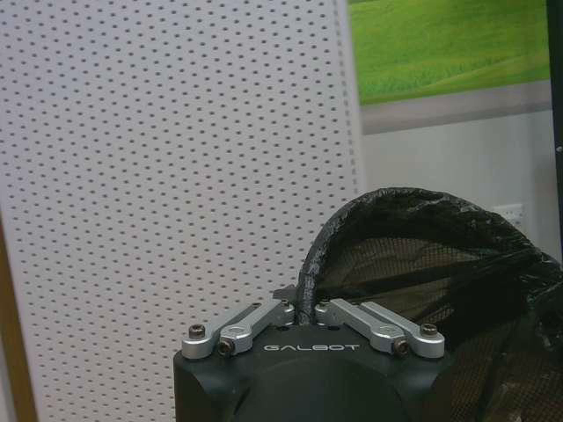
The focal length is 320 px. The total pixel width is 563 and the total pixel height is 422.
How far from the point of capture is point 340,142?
40.3 centimetres

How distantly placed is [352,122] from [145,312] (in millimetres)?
364

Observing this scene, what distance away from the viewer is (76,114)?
406 millimetres

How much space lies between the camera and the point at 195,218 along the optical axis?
413mm

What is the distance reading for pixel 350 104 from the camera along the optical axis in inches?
15.86

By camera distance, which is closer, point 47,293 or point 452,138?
point 47,293

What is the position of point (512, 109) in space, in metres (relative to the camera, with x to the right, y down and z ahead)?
(0.613, -0.254, 0.810)

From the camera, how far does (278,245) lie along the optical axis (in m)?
0.414

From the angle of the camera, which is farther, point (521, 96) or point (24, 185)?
point (521, 96)

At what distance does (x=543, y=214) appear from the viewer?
828 mm

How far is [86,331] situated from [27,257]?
124 millimetres

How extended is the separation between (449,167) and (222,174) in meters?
0.676

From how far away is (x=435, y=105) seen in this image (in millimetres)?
819

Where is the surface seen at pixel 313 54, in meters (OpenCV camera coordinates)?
(0.051, -0.193, 0.399)

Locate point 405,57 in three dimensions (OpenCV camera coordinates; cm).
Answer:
(33.8, -38.6, 81.2)

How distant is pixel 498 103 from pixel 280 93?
0.711 metres

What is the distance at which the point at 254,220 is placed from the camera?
41.2cm

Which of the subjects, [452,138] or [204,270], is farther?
[452,138]

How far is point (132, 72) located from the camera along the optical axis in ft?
1.323

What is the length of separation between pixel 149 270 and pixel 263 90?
274mm

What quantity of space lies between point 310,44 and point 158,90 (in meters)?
0.200
